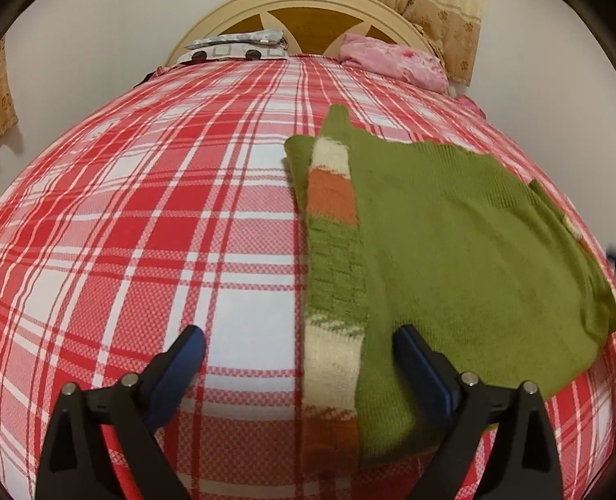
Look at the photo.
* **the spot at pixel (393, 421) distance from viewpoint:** 76 millimeters.
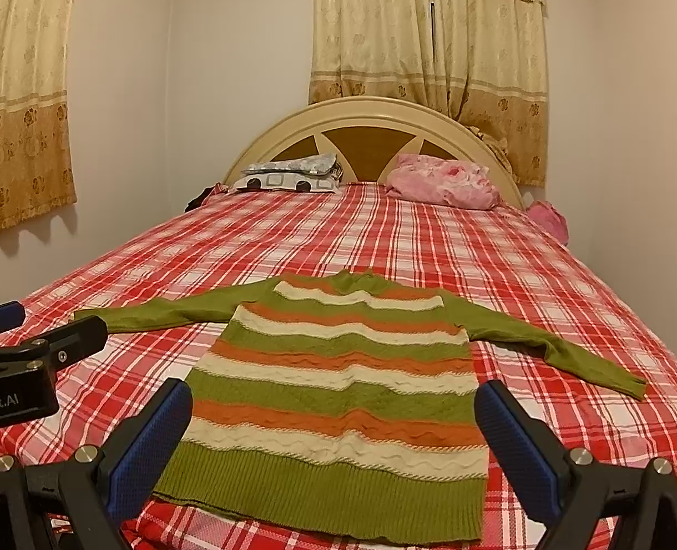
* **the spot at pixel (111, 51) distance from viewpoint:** 1346 millimeters.
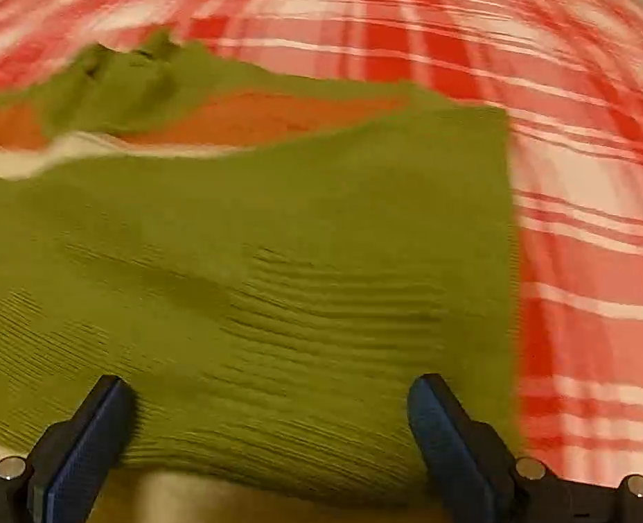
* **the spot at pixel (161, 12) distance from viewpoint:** 307 millimeters.
